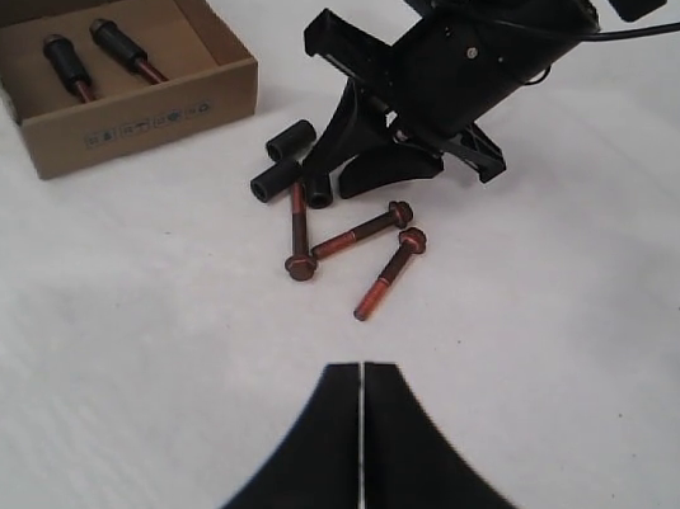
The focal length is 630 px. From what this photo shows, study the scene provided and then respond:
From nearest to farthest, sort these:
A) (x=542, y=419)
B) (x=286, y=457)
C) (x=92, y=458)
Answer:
(x=286, y=457)
(x=92, y=458)
(x=542, y=419)

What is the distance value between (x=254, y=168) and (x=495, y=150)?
159 millimetres

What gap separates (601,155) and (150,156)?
1.095 ft

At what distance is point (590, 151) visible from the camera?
0.48 m

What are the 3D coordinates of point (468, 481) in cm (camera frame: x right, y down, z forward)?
(1.6, 2.8, 7.7)

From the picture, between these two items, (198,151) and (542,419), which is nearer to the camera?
(542,419)

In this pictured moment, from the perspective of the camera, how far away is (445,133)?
352 mm

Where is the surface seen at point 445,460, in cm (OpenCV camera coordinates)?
(1.4, 2.7, 8.2)

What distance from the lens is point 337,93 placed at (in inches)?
18.59

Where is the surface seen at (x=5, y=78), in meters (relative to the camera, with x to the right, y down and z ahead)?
(-0.222, -0.118, 0.425)

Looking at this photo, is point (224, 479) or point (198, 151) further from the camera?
point (198, 151)

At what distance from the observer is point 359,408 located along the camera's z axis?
0.324ft

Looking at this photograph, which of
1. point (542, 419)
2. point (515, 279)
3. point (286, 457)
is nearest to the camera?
point (286, 457)

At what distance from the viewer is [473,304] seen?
39.7 cm

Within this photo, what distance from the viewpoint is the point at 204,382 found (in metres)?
0.34

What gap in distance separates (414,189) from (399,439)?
1.180ft

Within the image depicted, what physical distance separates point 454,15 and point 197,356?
22.5cm

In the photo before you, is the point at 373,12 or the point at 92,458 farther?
the point at 373,12

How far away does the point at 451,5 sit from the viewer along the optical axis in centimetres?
30.4

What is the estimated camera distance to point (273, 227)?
40.2 cm

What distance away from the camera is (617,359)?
0.39 meters

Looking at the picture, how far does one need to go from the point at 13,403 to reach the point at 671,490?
0.36 meters

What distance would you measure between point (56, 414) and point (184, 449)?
0.07 m
